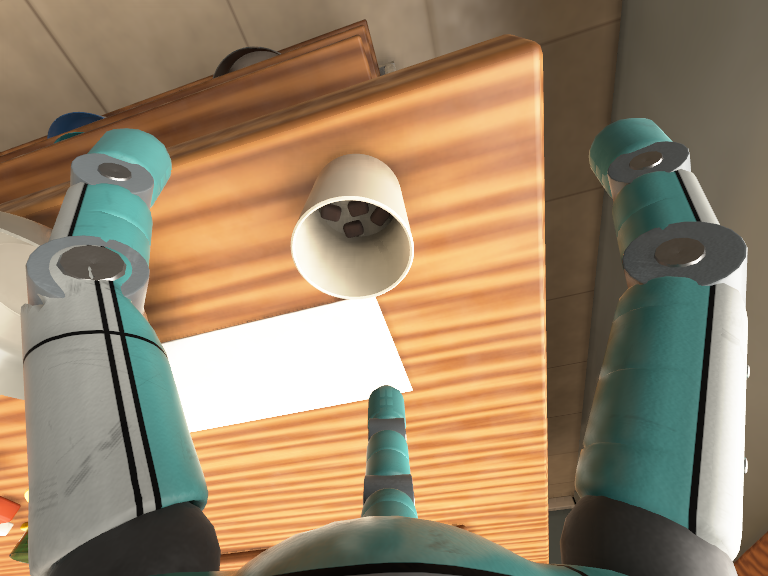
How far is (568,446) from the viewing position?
2464 mm

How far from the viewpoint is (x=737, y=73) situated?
0.690 meters

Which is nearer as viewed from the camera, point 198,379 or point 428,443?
point 198,379

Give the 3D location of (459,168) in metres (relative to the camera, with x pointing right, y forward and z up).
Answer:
(0.063, 0.305, 0.100)

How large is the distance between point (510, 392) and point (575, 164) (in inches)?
41.13

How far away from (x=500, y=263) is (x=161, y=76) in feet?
3.893

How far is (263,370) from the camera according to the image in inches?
18.12

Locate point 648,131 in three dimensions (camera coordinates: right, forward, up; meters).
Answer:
(0.069, 0.095, 0.041)

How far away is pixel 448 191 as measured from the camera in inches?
12.50

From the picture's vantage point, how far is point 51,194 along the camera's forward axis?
0.342 metres

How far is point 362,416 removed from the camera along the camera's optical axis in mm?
537

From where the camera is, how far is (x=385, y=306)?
0.401 m

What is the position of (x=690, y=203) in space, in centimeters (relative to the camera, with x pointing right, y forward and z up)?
(6.1, 7.3, 1.7)

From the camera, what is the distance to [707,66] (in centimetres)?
75.2

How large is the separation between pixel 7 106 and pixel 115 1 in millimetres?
504

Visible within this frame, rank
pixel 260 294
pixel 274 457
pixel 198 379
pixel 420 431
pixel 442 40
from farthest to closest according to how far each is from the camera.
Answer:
pixel 442 40
pixel 274 457
pixel 420 431
pixel 198 379
pixel 260 294

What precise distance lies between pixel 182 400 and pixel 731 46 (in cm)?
113.5

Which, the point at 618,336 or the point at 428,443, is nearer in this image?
the point at 618,336

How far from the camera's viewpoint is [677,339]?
5.5cm

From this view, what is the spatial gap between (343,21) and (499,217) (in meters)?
0.947

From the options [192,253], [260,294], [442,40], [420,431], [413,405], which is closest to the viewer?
[192,253]

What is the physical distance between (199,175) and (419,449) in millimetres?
515
